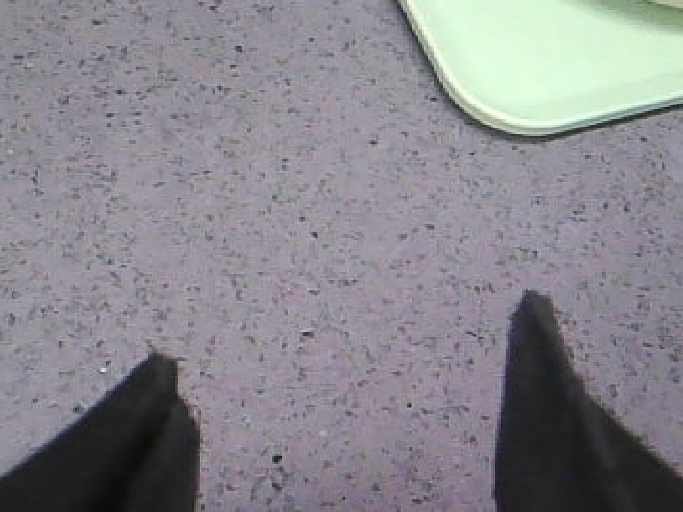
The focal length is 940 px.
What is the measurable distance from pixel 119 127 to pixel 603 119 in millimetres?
182

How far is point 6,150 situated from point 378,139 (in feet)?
0.42

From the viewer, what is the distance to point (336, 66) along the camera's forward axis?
361mm

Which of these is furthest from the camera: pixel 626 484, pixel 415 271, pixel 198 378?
pixel 415 271

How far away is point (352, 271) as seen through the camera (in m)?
0.32

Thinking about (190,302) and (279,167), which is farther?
(279,167)

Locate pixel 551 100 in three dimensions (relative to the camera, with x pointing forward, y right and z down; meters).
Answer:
(0.364, 0.082, -0.061)

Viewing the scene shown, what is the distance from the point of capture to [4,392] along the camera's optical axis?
281 mm

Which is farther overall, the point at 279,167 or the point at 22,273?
the point at 279,167

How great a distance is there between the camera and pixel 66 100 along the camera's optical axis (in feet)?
1.10

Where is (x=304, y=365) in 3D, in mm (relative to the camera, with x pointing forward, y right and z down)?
(298, -12, 34)

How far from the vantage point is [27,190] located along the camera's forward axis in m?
0.31

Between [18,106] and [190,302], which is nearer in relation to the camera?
[190,302]

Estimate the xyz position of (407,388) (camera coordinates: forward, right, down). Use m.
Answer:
(0.299, 0.021, 0.042)

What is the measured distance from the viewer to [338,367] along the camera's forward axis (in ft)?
0.98

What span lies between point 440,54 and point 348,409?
145 mm

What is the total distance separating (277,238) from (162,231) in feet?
0.12

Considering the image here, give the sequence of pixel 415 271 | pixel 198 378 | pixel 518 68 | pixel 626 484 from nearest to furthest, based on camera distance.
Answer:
pixel 626 484
pixel 198 378
pixel 415 271
pixel 518 68

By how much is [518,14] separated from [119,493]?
1.089 feet

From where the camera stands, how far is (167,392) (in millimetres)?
108

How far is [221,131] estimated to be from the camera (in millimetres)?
338

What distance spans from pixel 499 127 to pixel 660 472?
0.889 feet

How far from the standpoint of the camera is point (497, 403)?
301 mm
